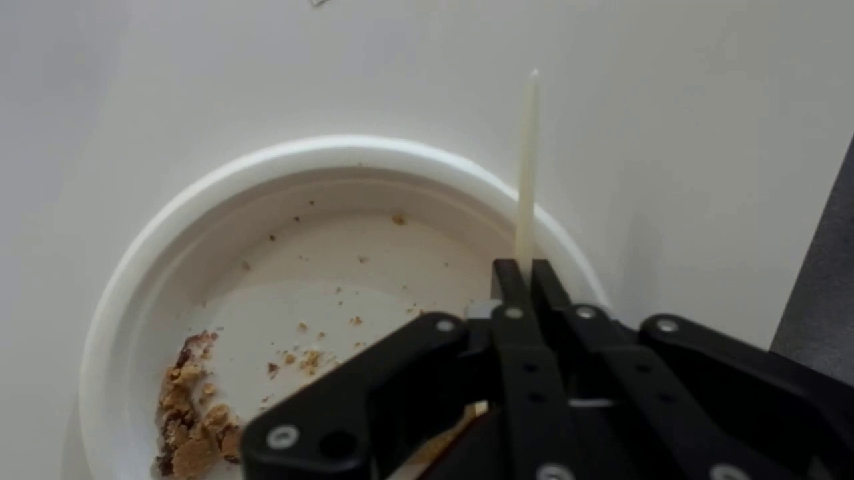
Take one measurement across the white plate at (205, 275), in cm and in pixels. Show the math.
Physical span ≈ 17.9 cm
Edge pixels: (81, 377), (480, 167)
Span in the image = sqrt((480 - 81)^2 + (377 - 167)^2) = 451 px
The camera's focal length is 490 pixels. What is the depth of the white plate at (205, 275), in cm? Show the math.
Depth = focal length * physical span / span in the image = 490 * 17.9 / 451 = 19.4 cm
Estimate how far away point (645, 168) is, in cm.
21.1
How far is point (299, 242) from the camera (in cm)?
20.6
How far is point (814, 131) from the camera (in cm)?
21.0
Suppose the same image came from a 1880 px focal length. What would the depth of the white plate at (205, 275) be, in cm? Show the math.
Depth = focal length * physical span / span in the image = 1880 * 17.9 / 451 = 74.6 cm
